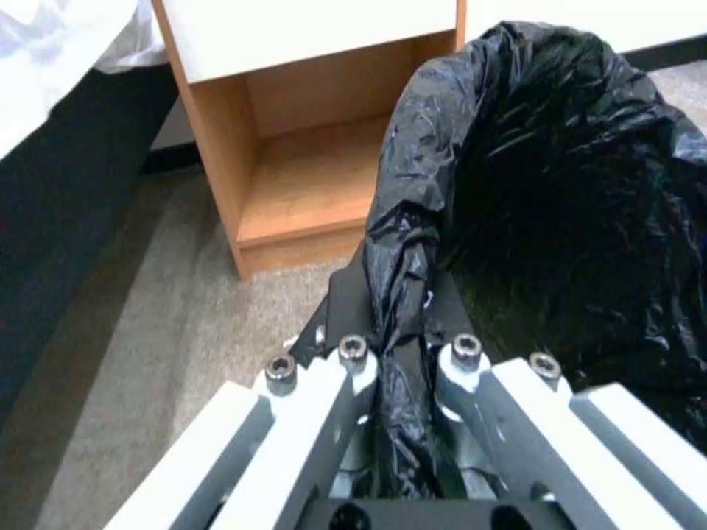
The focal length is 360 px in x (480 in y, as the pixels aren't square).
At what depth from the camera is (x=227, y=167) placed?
0.62 metres

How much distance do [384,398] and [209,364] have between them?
53.8cm

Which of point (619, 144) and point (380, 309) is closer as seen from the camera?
point (380, 309)

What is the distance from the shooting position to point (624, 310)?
0.21m

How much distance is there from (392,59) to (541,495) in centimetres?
83.6

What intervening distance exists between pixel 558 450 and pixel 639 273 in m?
0.18

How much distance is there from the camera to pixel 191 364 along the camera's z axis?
0.57 meters

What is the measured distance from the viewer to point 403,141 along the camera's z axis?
0.395ft

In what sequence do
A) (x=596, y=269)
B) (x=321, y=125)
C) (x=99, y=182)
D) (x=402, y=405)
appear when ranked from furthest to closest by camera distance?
(x=321, y=125) → (x=99, y=182) → (x=596, y=269) → (x=402, y=405)

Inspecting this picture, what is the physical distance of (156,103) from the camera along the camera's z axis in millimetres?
614

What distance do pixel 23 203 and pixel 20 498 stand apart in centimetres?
33.3

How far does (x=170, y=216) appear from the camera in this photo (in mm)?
834

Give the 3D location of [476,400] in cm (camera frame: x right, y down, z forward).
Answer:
(2.9, 2.4, 8.6)

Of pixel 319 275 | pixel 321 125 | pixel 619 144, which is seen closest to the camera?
pixel 619 144

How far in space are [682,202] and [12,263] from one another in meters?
0.50

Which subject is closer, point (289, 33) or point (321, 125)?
point (289, 33)

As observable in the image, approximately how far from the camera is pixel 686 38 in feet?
3.00

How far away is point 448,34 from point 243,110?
431mm

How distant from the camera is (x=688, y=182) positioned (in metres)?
0.17

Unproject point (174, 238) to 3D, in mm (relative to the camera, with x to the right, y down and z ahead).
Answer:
(-388, -46, 777)

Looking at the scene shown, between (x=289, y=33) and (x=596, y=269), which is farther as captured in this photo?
(x=289, y=33)

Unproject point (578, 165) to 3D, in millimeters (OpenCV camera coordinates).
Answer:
(116, -39, 185)

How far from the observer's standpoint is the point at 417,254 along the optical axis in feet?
0.35
